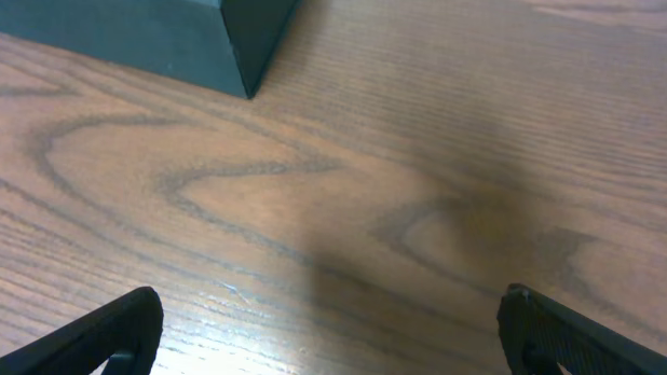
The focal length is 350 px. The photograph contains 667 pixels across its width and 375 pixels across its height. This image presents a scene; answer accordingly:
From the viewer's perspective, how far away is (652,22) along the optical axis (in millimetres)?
275

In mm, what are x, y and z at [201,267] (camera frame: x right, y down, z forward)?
(-75, 46, 198)

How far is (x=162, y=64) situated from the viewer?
230mm

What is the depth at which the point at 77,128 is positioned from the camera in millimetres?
229

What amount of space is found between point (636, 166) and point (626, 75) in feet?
0.24

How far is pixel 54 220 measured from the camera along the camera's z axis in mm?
206

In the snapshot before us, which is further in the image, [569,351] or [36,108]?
[36,108]

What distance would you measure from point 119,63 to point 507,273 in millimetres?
292

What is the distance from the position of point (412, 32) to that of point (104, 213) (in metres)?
0.25

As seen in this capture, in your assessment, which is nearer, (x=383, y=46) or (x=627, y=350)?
(x=627, y=350)

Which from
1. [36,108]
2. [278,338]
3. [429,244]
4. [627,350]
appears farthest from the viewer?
[36,108]

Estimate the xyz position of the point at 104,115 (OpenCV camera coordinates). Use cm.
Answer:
(-15.6, -4.9, 23.3)

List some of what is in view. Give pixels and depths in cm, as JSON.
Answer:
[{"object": "container", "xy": [125, 30], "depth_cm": 20.8}]

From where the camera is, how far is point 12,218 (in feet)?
0.68

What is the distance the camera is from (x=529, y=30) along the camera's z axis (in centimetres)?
27.0

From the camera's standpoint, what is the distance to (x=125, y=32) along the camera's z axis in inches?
8.27

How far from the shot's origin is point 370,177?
222mm

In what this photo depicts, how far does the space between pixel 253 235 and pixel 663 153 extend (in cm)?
27.0
